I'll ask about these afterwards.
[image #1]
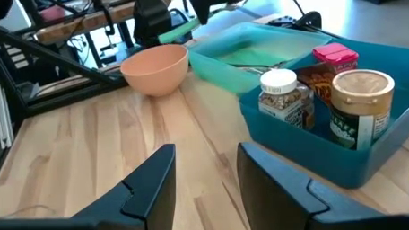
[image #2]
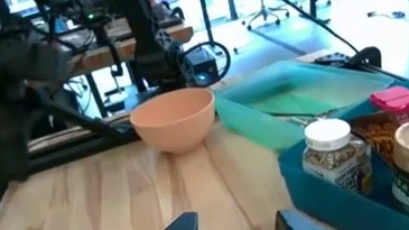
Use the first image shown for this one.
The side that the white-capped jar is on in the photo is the right.
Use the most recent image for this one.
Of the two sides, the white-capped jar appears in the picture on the right.
